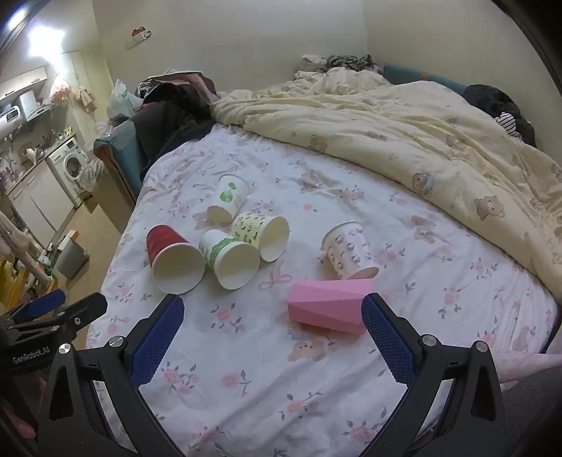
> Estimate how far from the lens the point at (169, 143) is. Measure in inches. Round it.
About 32 inches
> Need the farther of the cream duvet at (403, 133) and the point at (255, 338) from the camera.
The cream duvet at (403, 133)
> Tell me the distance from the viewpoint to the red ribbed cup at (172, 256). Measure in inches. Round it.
About 11 inches
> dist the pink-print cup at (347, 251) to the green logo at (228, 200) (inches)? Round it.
About 9 inches
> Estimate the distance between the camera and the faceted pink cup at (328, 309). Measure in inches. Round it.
About 9 inches
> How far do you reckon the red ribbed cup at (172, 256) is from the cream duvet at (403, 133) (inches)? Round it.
About 24 inches
